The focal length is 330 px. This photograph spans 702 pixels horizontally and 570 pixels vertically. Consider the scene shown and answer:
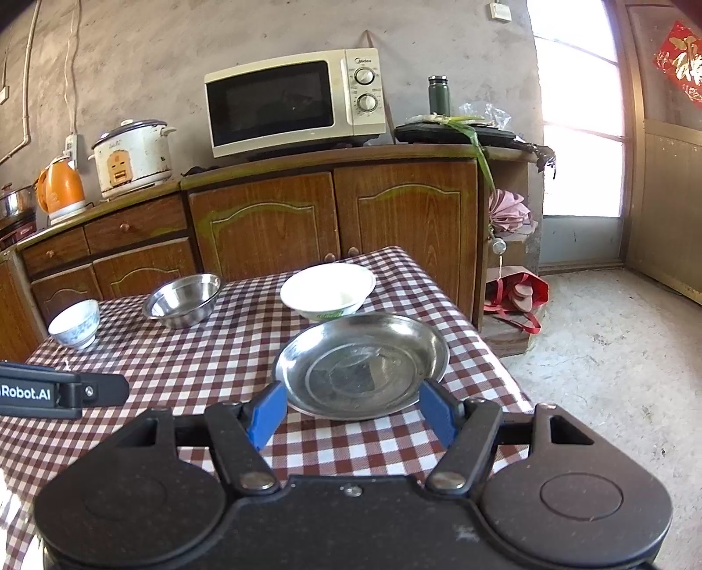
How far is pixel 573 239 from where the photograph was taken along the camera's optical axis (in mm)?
1548

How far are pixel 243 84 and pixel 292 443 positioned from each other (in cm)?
82.4

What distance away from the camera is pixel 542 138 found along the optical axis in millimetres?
1132

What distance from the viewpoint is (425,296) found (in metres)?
0.539

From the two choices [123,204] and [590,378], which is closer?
[123,204]

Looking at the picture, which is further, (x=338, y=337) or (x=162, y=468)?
(x=338, y=337)

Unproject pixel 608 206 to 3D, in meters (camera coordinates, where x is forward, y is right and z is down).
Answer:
(1.492, 1.594, -0.628)

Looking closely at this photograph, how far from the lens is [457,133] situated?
2.291 ft

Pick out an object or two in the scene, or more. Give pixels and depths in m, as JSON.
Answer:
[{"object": "concrete floor", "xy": [592, 351], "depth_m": 0.971}, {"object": "microwave", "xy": [294, 105], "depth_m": 0.703}, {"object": "steel plate", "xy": [360, 364], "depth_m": 0.412}, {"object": "red bag", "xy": [518, 294], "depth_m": 1.064}, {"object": "white bowl", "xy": [327, 290], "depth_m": 0.563}, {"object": "steel bowl", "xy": [182, 298], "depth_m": 0.585}]

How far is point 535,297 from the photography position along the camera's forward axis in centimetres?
108.1

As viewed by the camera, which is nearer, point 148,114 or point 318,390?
point 318,390

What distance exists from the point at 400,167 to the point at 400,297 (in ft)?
1.215

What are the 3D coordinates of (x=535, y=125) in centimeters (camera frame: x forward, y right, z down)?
(110.4, 80.8, -80.0)

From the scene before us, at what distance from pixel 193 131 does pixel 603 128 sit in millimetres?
2118

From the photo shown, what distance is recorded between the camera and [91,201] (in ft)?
3.496

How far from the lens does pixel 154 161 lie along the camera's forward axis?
813 mm

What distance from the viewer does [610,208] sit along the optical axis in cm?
149.7

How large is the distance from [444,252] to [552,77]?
133.1 cm
